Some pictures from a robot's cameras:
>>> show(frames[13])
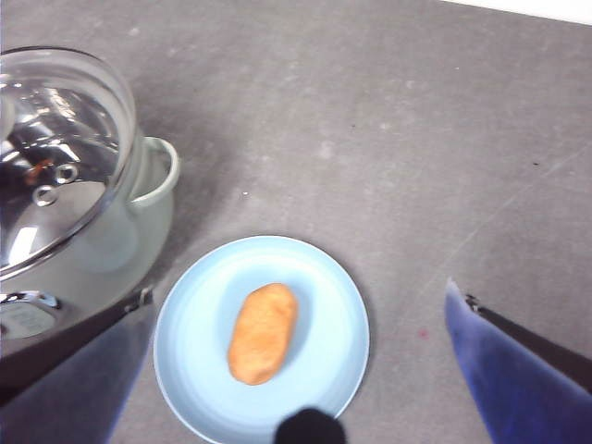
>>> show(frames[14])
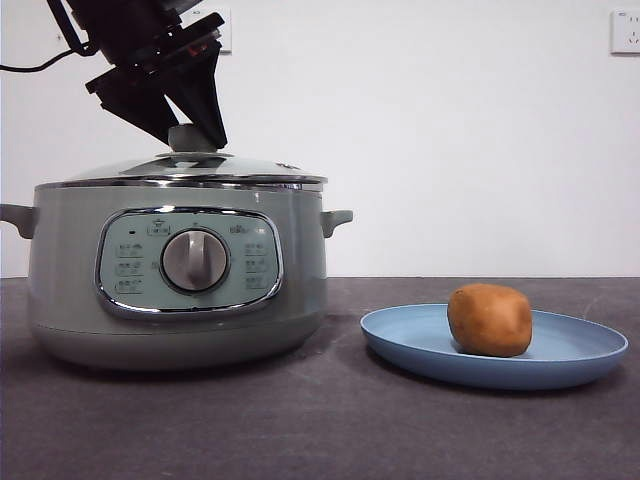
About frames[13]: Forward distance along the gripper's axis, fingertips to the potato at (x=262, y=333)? 18 cm
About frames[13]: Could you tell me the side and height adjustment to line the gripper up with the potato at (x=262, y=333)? 3 cm left, 15 cm down
